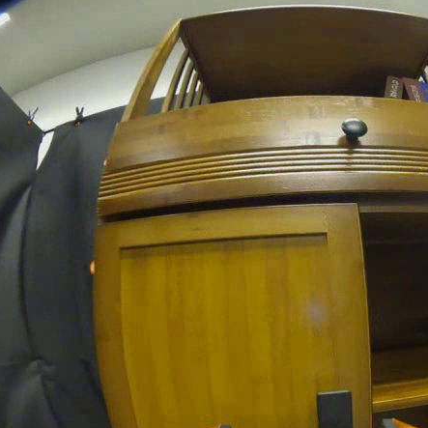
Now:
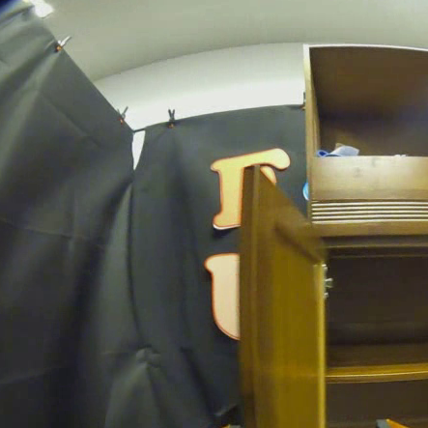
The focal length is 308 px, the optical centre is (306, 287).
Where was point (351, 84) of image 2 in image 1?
[239, 55]
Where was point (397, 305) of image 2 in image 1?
hidden
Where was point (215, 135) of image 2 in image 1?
[113, 128]
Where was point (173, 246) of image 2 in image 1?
[66, 250]
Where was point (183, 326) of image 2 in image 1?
[77, 336]
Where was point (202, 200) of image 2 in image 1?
[91, 198]
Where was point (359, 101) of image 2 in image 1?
[254, 75]
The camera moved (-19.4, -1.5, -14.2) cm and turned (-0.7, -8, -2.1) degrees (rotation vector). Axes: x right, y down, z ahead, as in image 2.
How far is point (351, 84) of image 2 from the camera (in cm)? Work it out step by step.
In image 1: (239, 55)
Lens distortion: too large to triangulate
Estimated depth: about 71.9 cm
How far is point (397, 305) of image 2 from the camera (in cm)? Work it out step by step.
In image 1: hidden, so can't triangulate
Estimated depth: about 77.1 cm
